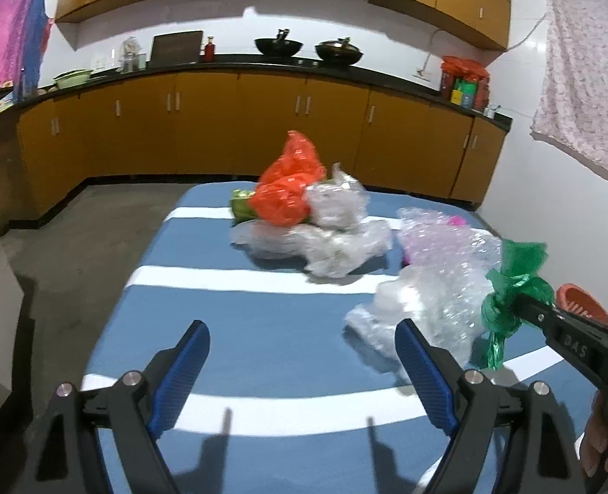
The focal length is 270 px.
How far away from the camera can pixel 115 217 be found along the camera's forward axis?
1182 mm

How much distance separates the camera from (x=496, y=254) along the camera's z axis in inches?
9.05

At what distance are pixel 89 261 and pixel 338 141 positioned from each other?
57.68 inches

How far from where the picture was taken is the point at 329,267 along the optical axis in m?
0.251

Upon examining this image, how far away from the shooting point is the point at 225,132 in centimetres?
138.8

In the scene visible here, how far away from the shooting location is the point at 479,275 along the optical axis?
0.192m

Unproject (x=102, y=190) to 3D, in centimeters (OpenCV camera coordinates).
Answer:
(-137.9, -40.1, 141.2)

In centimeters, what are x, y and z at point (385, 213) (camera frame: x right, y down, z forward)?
(12.7, -5.3, 40.2)

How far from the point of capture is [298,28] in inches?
56.79

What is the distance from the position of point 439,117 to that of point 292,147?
1.589 metres

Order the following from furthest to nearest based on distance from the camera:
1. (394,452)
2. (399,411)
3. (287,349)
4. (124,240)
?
1. (124,240)
2. (287,349)
3. (399,411)
4. (394,452)

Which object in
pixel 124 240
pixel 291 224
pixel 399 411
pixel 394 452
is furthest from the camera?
pixel 124 240

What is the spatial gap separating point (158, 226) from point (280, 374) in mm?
1241

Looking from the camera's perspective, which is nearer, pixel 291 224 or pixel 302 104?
pixel 291 224

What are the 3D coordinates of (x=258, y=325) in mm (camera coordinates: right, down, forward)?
(-36, 63, 205)

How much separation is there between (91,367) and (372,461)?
21.1cm

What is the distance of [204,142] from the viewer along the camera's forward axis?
1.409 meters

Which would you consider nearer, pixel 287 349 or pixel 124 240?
pixel 287 349

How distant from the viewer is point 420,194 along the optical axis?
1.788 meters

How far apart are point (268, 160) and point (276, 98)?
0.380 m

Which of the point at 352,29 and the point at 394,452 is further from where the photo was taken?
the point at 352,29

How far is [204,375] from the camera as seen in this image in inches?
6.33

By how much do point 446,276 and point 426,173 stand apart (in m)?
1.703
